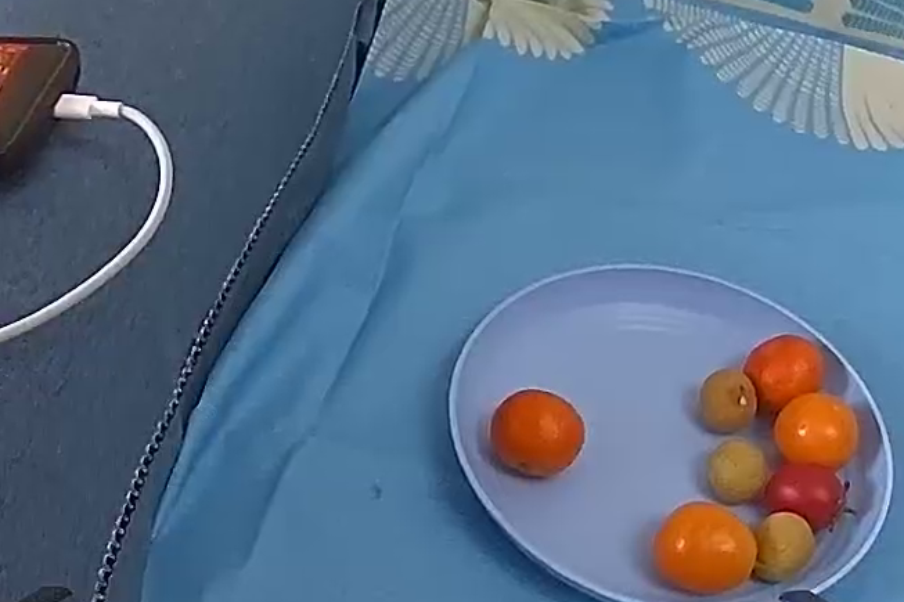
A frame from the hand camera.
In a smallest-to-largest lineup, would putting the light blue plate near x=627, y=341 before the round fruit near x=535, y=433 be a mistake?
Yes.
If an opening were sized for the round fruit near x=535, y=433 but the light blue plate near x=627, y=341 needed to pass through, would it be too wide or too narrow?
Too narrow.
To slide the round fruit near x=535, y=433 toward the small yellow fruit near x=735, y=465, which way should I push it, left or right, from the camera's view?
Right.
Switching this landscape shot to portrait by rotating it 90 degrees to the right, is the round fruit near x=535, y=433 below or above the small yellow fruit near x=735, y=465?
Above.
